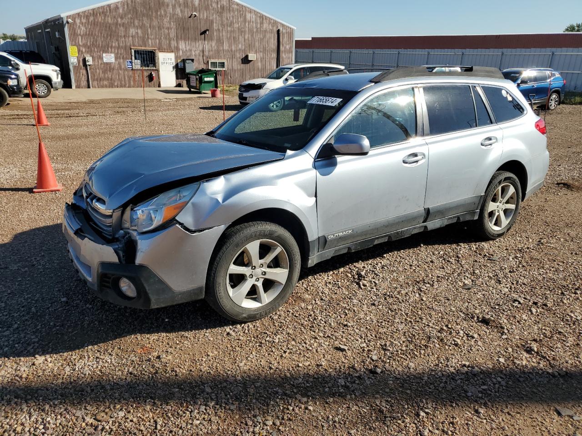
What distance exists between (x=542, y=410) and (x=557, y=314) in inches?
51.5

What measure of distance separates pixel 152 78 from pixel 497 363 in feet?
99.4

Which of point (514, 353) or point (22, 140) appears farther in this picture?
point (22, 140)

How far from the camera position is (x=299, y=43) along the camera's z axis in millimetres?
53438

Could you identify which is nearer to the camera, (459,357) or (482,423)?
(482,423)

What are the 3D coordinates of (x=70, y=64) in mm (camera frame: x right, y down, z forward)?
(-12607, -8782, 26656)

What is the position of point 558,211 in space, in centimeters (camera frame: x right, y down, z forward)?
(365, -9, 636)

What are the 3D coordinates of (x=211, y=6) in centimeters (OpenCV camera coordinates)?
(-518, -1382, 3042)

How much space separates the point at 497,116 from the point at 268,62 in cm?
3129

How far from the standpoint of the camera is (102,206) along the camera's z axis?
11.1ft

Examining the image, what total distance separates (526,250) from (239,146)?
3319mm

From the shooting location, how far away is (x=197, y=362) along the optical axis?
3090 millimetres

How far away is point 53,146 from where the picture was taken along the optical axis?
1054 centimetres

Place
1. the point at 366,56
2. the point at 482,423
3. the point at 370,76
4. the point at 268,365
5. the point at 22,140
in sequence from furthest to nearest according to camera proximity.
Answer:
the point at 366,56 → the point at 22,140 → the point at 370,76 → the point at 268,365 → the point at 482,423

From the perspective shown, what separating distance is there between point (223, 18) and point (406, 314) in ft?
103

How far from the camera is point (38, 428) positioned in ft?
8.18

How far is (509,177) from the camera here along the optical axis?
514cm

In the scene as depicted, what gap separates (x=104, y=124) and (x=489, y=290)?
12.8 m

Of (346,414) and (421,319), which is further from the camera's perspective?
(421,319)

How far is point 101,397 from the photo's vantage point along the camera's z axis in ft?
9.00

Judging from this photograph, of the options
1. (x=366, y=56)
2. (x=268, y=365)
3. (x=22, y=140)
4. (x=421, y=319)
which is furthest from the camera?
(x=366, y=56)

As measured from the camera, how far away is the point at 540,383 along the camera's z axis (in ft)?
9.65

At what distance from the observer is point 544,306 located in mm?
3877
